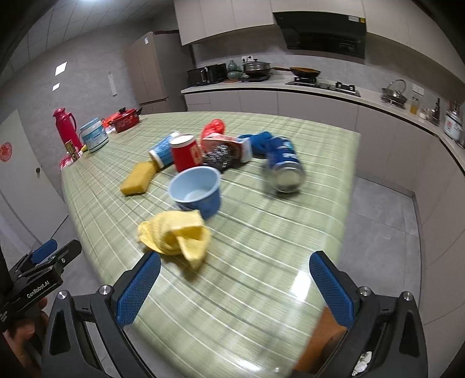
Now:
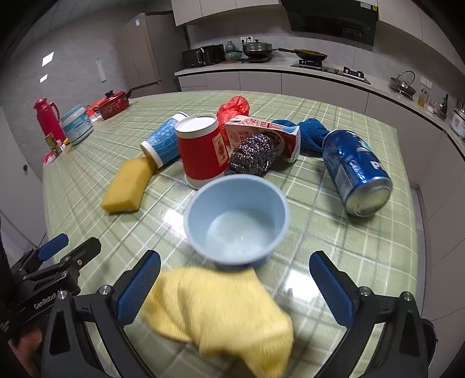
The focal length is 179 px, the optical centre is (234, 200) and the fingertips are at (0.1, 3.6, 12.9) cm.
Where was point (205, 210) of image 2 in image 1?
[181, 187]
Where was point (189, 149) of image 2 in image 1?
[177, 154]
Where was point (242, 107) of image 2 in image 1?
[218, 126]
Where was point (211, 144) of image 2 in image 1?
[189, 151]
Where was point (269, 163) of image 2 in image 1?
[227, 163]
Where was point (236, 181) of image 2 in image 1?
[198, 170]
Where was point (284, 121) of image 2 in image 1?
[249, 135]
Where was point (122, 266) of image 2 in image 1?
[131, 222]
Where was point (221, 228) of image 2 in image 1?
[190, 197]
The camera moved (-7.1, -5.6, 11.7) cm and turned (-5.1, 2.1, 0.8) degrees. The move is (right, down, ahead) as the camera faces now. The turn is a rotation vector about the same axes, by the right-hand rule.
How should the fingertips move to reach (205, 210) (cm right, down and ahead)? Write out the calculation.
Match in image 1: (181, 187)
Lens distortion: small
Without the rotation = (181, 187) rotated by (5.1, -2.1, -0.8) degrees = (173, 171)
Disparity in y = 171 − 210 = -39 px
Pixels from centre = 171 − 200 = -29 px
Depth = (focal length × move down − pixels from centre × move ahead) / disparity = (179 × (-5.6) − (-29) × 11.7) / (-39) = (-1002.4 − (-339.3)) / (-39) = -663.1 / (-39) = 17.0 cm
Right of the camera = (x − centre x) × depth / focal length = (205 − 234) × 17.0 / 179 = -2.8 cm
Down from the camera = (y − centre y) × depth / focal length = (210 − 200) × 17.0 / 179 = 0.9 cm
Offset = (right, down, depth) − fingertips = (-2.8, 0.9, 17.0) − (0.1, 3.6, 12.9) = (-2.9, -2.7, 4.1) cm
Between the fingers? no
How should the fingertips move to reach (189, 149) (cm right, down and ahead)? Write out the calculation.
Match in image 1: (177, 154)
Lens distortion: too large to triangulate
Depth by eye ≈ 18.9 cm
Right of the camera ≈ -5.0 cm
Down from the camera ≈ -5.7 cm
Offset = (right, down, depth) − fingertips = (-5.0, -5.7, 18.9) − (0.1, 3.6, 12.9) = (-5.1, -9.3, 6.0) cm
Between the fingers? no
